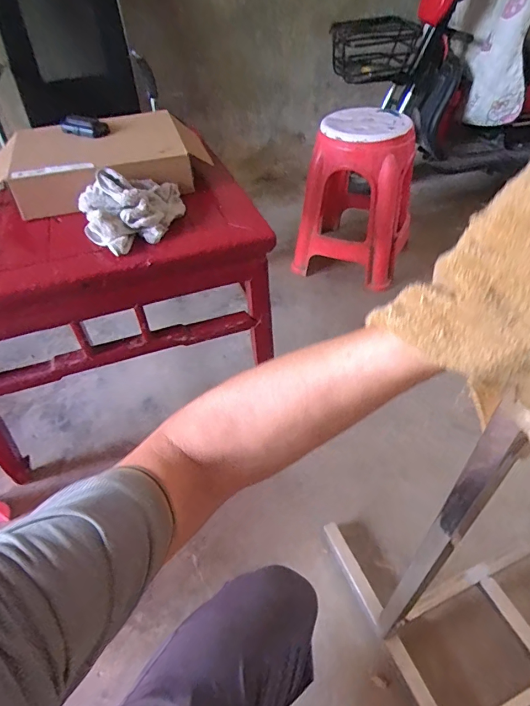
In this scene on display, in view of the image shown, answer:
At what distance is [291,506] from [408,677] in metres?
0.357

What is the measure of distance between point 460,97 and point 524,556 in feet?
6.067

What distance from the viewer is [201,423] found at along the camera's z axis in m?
0.296

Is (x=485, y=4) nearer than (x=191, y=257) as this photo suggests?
No

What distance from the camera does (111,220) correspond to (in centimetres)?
77.8

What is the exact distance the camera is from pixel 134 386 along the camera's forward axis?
1.271 metres

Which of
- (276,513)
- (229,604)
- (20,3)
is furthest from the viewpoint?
(20,3)

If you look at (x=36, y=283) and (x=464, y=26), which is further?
(x=464, y=26)

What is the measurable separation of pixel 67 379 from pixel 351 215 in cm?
133.9

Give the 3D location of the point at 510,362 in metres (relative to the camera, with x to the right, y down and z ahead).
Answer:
(0.127, 0.005, 0.221)

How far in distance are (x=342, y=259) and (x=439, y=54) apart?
100.6cm

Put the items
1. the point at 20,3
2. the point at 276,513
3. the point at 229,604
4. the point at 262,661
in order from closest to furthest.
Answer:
1. the point at 262,661
2. the point at 229,604
3. the point at 276,513
4. the point at 20,3

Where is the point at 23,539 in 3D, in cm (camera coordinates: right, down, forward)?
(-12.6, 9.7, 22.2)

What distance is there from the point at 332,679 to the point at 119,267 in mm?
817

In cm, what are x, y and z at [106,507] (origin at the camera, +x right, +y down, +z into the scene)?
(-9.1, 8.9, 24.6)

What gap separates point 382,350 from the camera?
0.851ft

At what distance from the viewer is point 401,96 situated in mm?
1949

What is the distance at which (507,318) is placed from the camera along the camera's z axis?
21.6 centimetres

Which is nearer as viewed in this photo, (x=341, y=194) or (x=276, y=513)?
(x=276, y=513)

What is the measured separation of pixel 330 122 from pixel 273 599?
1.403m

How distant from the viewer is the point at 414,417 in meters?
1.020

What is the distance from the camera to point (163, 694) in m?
0.481

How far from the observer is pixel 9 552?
21.6cm
